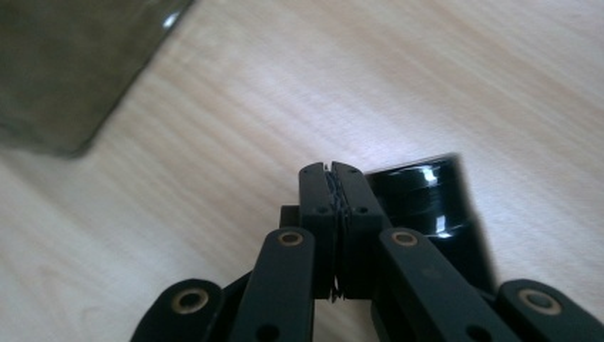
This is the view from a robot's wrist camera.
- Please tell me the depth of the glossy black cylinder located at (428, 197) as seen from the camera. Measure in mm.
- Depth: 131 mm.
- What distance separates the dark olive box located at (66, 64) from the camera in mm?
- Close to 163 mm.
